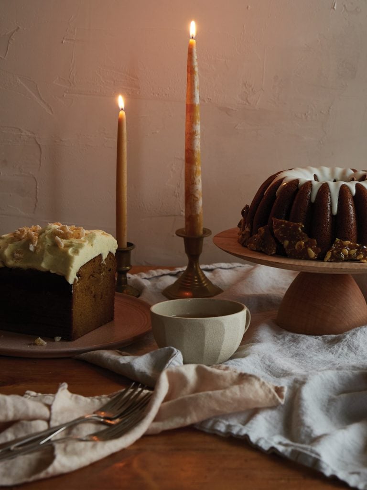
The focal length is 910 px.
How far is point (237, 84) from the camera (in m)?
1.348
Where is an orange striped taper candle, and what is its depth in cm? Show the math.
Location: (192, 145)
Edges: (192, 22), (192, 235)
Apparent size = 235 - 22 = 213 px
Actual size ≈ 27.2 cm
Depth = focal length * actual size / apparent size = 910 * 27.2 / 213 = 116.2 cm
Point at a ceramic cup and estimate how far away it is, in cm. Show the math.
Location: (200, 328)
Edges: (152, 324), (245, 331)
Apparent size = sqrt((245 - 152)^2 + (331 - 324)^2) = 93 px
Actual size ≈ 9.3 cm
Depth = focal length * actual size / apparent size = 910 * 9.3 / 93 = 91.0 cm
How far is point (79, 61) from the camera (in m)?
1.337
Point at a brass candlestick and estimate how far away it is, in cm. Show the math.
Location: (192, 272)
Edges: (190, 297), (203, 228)
Apparent size = sqrt((203 - 190)^2 + (297 - 228)^2) = 70 px
Actual size ≈ 9.2 cm
Depth = focal length * actual size / apparent size = 910 * 9.2 / 70 = 119.6 cm
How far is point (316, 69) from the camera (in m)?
1.345
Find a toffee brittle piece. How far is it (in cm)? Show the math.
Location: (295, 240)
Edges: (272, 220), (316, 258)
Apparent size = sqrt((316 - 272)^2 + (258 - 220)^2) = 58 px
Actual size ≈ 6.3 cm
Depth = focal length * actual size / apparent size = 910 * 6.3 / 58 = 98.8 cm
